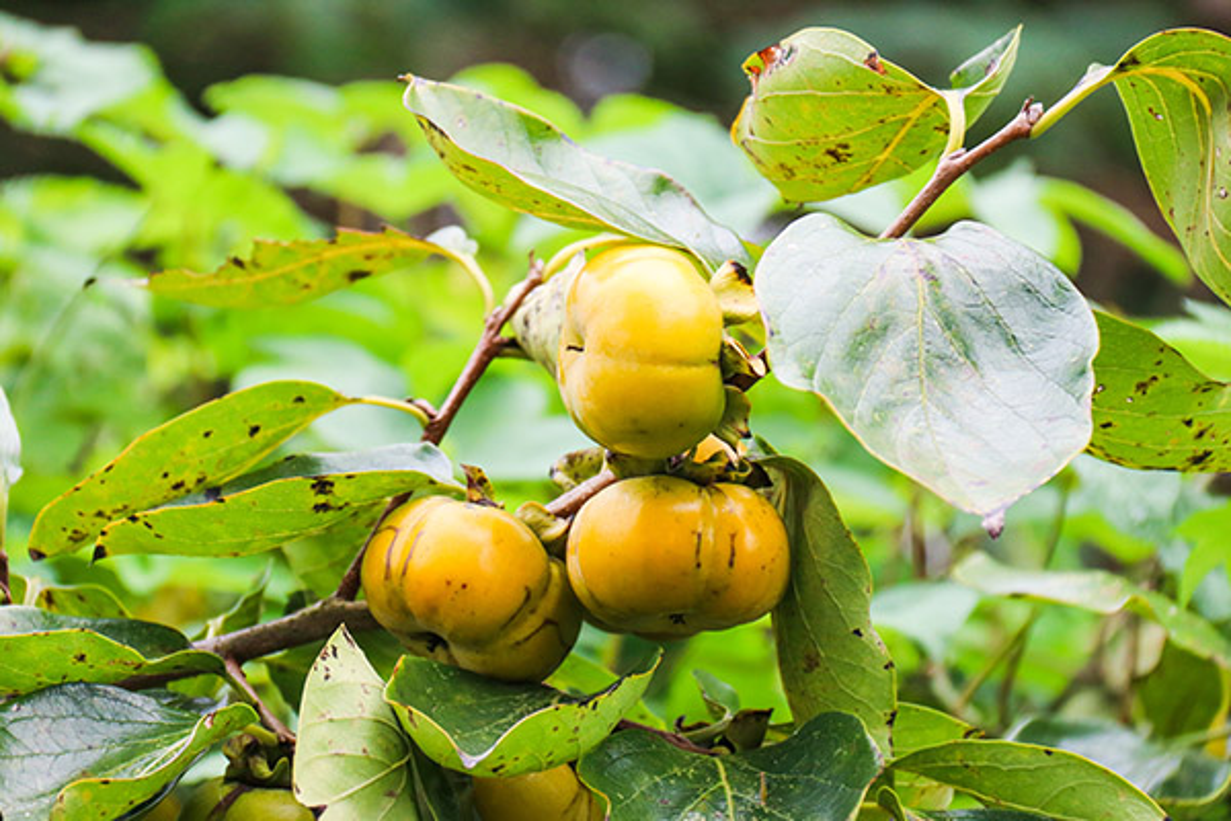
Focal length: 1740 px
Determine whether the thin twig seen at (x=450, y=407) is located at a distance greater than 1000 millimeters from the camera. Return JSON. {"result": false}
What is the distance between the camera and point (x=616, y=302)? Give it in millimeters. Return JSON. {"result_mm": 393}
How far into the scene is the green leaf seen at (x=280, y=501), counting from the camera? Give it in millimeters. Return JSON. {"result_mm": 425}
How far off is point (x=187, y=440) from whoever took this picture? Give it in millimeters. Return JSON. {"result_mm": 450}
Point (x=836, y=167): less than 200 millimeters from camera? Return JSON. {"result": false}
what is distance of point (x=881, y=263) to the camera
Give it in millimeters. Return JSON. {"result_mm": 397}
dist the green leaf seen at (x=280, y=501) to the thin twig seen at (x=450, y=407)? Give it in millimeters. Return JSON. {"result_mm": 59}
